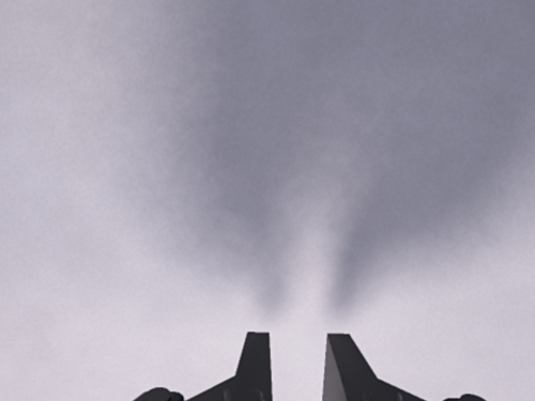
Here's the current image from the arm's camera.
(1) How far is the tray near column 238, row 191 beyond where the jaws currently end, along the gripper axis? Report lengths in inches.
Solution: approx. 0.8 in
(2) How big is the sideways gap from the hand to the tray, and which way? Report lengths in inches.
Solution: left: 0.6 in
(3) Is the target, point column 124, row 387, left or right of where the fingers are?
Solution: left
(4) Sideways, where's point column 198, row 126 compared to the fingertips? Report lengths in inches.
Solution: left: 1.0 in
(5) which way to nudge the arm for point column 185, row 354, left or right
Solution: left
